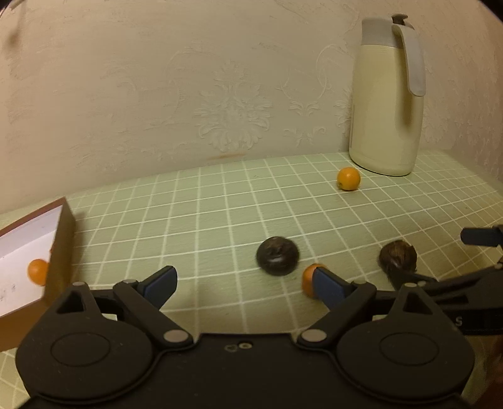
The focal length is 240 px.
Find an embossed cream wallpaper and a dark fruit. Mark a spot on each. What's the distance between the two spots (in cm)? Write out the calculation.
Embossed cream wallpaper: pixel (112, 90), depth ≈ 32.0 cm
Dark fruit: pixel (278, 253), depth ≈ 19.5 cm
Difference in the image plane ≈ 35.9 cm
Depth difference = 32.0 - 19.5 = 12.5 cm
Total distance = sqrt(difference in the image plane^2 + depth difference^2) = sqrt(35.9^2 + 12.5^2) = 38.0 cm
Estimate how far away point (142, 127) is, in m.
0.370
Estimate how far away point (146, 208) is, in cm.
31.0
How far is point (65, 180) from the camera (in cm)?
38.5
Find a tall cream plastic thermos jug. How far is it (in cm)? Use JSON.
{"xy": [390, 77], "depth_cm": 25.1}
